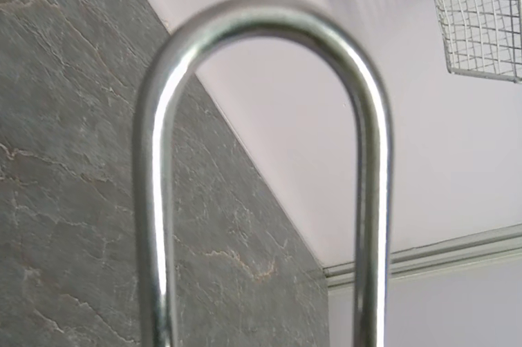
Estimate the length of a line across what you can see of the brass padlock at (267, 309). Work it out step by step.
True span: about 4.4 cm
Endpoints: (140, 309), (384, 309)
Apparent span = 384 - 140 = 244 px
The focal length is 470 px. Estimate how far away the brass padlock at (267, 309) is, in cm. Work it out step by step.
Distance = focal length * true span / apparent span = 470 * 4.4 / 244 = 8.5 cm
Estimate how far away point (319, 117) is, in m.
0.61
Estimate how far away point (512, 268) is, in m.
0.75
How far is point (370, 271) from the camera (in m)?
0.09
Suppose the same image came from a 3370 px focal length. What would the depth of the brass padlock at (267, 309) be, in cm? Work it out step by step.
Distance = focal length * true span / apparent span = 3370 * 4.4 / 244 = 60.8 cm
